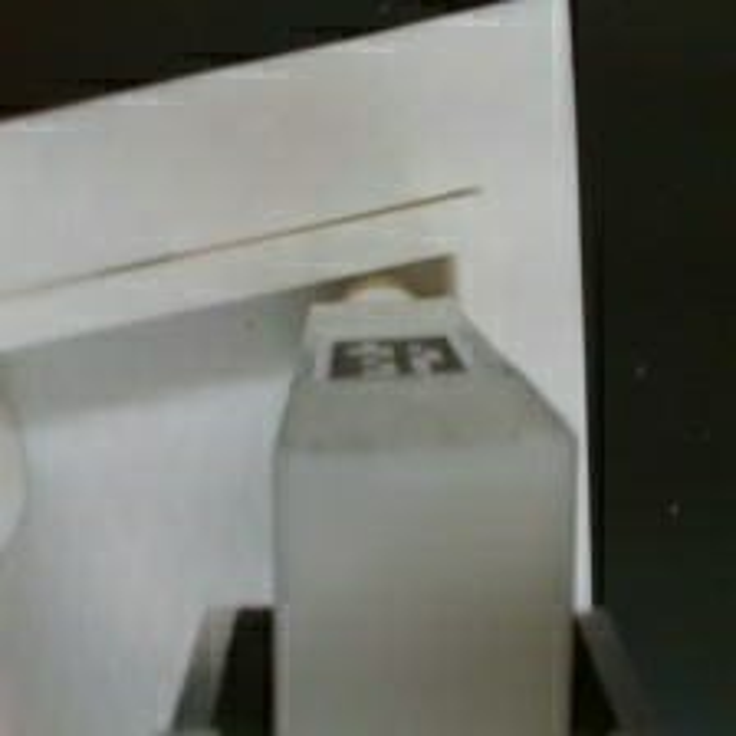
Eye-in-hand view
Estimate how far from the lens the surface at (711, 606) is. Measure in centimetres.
15.4 cm from the camera.
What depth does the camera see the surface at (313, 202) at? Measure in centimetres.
11.3 cm, roughly.
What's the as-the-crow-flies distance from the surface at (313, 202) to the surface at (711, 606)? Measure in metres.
About 0.135 m, straight-line.
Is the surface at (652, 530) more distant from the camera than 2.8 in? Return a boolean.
true
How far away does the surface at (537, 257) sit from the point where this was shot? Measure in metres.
I'd say 0.114 m.
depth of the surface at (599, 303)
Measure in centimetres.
Looks like 14.3 cm.
